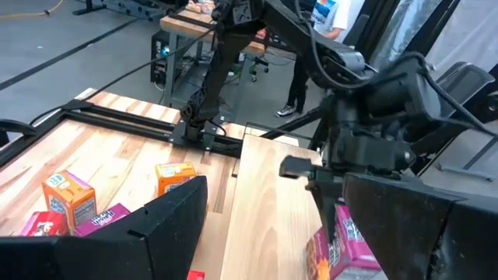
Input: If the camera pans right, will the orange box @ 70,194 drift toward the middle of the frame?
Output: no
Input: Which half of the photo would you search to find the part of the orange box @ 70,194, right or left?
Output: left
